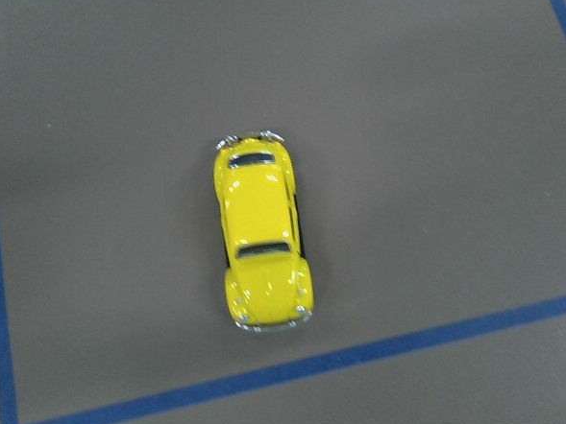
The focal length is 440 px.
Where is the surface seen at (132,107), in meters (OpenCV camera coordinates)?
(-0.099, -0.069, 0.292)

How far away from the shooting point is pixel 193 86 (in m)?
0.29

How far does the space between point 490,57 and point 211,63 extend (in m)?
0.19

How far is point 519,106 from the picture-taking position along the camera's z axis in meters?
0.29

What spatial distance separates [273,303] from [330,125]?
12.2 cm

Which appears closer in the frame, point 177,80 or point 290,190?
point 290,190

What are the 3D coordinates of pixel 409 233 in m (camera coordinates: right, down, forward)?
(0.078, 0.013, 0.270)

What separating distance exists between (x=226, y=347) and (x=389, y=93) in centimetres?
19.1

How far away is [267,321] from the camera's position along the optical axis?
0.785 ft

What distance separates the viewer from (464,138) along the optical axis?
11.11 inches

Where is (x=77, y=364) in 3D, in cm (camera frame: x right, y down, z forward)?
(-11.7, 8.7, 25.7)

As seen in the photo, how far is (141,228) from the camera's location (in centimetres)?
27.3

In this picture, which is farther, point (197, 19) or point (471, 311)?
point (197, 19)

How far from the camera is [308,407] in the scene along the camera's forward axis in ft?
0.83

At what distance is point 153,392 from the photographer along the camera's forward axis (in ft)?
0.83

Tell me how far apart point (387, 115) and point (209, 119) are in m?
0.12

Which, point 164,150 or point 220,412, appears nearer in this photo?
point 220,412

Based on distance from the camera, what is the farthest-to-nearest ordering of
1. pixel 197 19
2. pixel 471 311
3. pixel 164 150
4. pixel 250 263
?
pixel 197 19 → pixel 164 150 → pixel 471 311 → pixel 250 263

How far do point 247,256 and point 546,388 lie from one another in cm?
18.6

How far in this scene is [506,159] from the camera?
0.913 ft

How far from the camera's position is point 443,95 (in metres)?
0.29

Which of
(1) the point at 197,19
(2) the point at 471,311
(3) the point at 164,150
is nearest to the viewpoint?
(2) the point at 471,311

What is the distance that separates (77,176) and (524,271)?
28.1cm
